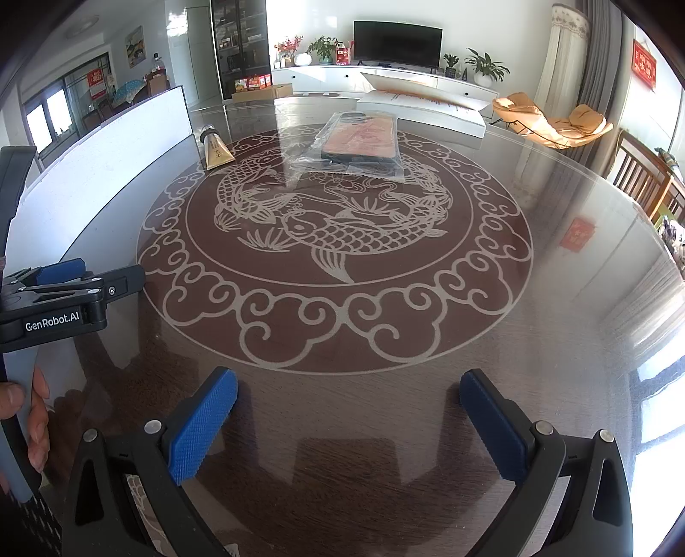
**Question:** closer one? pixel (413, 76) / pixel (185, 183)
**Answer:** pixel (185, 183)

**Question:** how about pixel (517, 285), is it farther than 66 mm from the camera
**Answer:** yes

**Question:** I want to know how far pixel (195, 116) is from the camera. Use millimetres.
**Answer:** 451

**Question:** is pixel (169, 388) nearer to camera compared to pixel (418, 141)
**Answer:** yes

**Question:** distance from camera to pixel (240, 166)? Use millimetres.
**Answer:** 243

